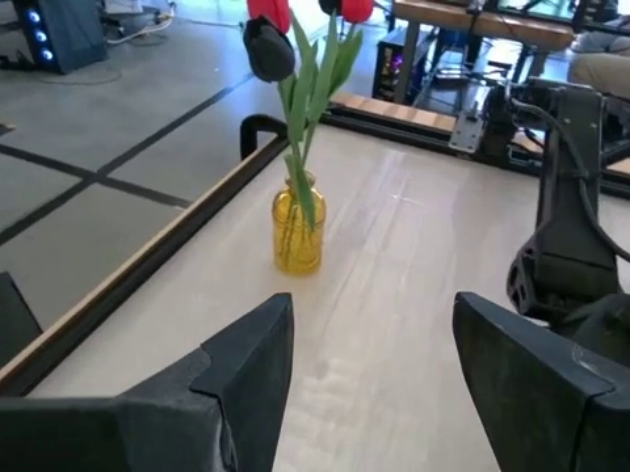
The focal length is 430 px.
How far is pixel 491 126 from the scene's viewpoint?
0.755 metres

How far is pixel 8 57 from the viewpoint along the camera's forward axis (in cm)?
292.9

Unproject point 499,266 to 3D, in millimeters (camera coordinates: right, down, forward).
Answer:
(257, 43, 580)

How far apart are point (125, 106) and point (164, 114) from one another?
0.268 m

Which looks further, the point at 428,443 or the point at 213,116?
the point at 213,116

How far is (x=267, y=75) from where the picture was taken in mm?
311

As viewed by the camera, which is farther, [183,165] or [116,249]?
[183,165]

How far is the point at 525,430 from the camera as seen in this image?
72 mm

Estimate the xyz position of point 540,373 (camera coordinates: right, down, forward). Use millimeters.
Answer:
(37, 22, 67)

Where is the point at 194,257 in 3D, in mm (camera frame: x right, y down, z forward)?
(-154, 28, 556)

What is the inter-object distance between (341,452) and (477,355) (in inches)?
13.15

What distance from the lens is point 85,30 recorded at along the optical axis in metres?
2.988

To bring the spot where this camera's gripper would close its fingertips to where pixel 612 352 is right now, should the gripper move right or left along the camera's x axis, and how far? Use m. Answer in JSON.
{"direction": "right", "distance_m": 0.157}

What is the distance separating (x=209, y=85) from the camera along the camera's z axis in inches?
115.47

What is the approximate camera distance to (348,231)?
617 millimetres

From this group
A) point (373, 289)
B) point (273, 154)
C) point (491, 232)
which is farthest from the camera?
point (273, 154)

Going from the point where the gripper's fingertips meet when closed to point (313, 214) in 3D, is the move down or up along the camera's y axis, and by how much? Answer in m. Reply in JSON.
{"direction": "up", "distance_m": 0.044}

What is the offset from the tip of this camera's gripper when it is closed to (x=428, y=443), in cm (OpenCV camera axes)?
(9.1, 17.4, 27.9)

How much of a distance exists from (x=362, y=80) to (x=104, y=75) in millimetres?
1787

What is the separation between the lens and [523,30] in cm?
172.0

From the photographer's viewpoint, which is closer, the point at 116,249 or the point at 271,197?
the point at 271,197

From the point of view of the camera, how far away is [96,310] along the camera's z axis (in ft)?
1.521

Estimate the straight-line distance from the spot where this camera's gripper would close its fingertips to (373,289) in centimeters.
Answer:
43.1

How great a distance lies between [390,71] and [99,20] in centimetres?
209.8

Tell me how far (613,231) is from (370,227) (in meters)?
0.399

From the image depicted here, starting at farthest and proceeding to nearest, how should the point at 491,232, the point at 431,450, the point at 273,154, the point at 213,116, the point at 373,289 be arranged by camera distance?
the point at 213,116, the point at 273,154, the point at 491,232, the point at 373,289, the point at 431,450
